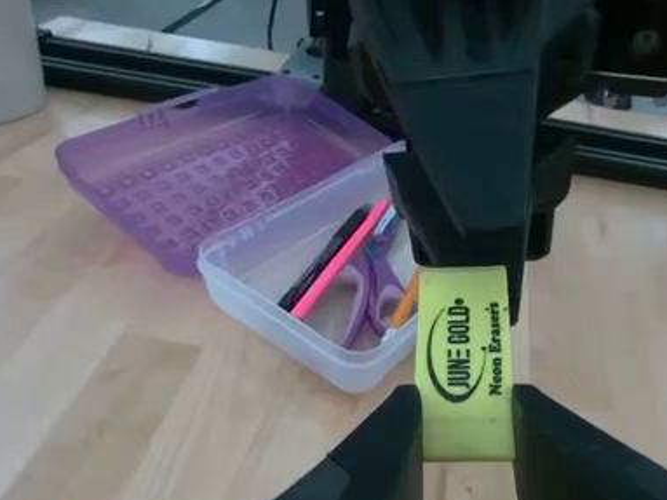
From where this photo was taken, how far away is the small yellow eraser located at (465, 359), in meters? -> 0.113 m
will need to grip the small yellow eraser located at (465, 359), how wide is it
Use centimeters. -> 1.9 cm
